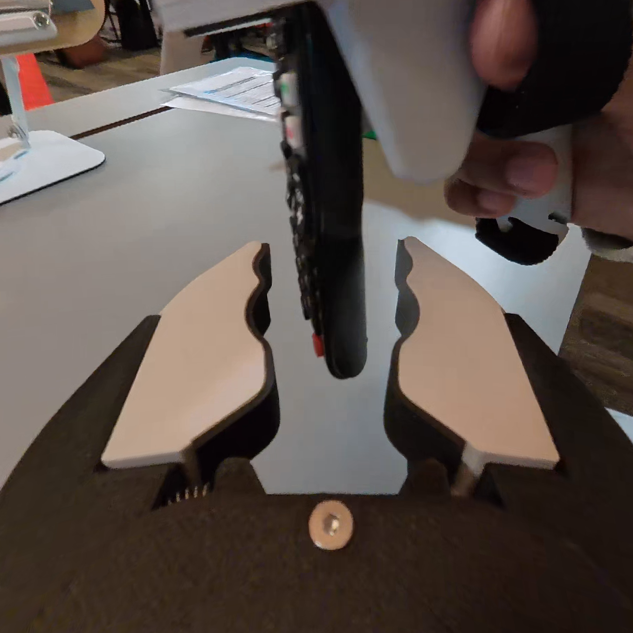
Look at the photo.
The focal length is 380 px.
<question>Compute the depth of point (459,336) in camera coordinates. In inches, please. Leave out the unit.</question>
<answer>3</answer>
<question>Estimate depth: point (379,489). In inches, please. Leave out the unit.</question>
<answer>7</answer>
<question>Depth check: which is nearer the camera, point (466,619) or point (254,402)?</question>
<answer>point (466,619)</answer>
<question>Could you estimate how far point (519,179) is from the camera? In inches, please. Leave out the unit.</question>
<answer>4</answer>
